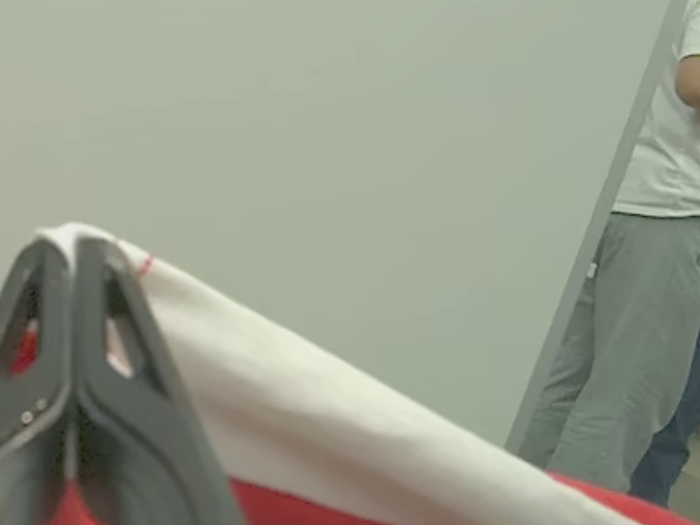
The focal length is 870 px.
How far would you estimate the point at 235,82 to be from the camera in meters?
0.654

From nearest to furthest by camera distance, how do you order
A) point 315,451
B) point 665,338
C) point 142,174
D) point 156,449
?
point 156,449, point 315,451, point 142,174, point 665,338

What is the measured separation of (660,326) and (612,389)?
0.490ft

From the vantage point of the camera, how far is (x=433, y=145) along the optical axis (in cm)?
78.1

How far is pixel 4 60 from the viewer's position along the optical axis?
0.543 meters

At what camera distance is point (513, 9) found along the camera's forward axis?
0.787 m

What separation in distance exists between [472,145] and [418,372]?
20.4cm

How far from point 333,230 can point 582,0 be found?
29.6cm

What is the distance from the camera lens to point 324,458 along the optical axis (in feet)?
0.390

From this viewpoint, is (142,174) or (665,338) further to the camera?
(665,338)

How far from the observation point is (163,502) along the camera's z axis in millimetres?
68

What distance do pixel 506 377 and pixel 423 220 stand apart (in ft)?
0.653

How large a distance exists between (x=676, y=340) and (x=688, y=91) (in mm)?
472

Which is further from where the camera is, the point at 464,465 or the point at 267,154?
the point at 267,154

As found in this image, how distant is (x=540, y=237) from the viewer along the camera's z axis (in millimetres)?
887

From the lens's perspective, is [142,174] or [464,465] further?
[142,174]

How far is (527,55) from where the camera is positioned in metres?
0.810

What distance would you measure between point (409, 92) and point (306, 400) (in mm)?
655

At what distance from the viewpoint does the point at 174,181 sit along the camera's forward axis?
645 millimetres

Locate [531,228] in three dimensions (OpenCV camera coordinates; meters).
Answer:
(0.154, -0.031, 0.877)

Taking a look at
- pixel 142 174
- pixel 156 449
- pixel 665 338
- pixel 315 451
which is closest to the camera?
pixel 156 449

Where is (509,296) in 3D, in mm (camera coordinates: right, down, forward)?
(137, 29, 886)

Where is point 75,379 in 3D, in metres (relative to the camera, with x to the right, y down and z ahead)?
(-0.025, 0.011, 0.079)
